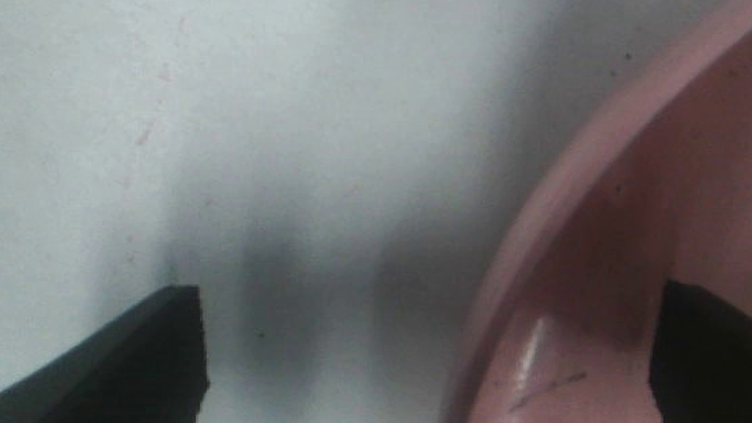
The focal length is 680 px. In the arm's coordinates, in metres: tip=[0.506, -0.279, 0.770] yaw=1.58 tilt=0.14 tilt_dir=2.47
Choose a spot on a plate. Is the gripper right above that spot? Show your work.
Plate: pixel (701, 173)
Where the gripper would land: (423, 314)
Gap right in the picture ≈ 0.045 m
Gap up in the picture ≈ 0.030 m
Picture right, in the arm's axes = (cos(yaw), sin(yaw)) = (cos(1.58), sin(1.58)) = (-0.009, 1.000)
Picture up, in the arm's axes = (-sin(yaw), cos(yaw)) = (-1.000, -0.009)
Move = gap right · picture right + gap up · picture up = 0.045 · (-0.009, 1.000) + 0.030 · (-1.000, -0.009) = (-0.030, 0.045) m
Goal = tip + move = (0.506, -0.279) + (-0.030, 0.045) = (0.476, -0.234) m
Distance to move = √((-0.030)² + 0.045²) = 0.054 m
Lined up (within 0.02 m)? 0.054 ≥ 0.02, so no
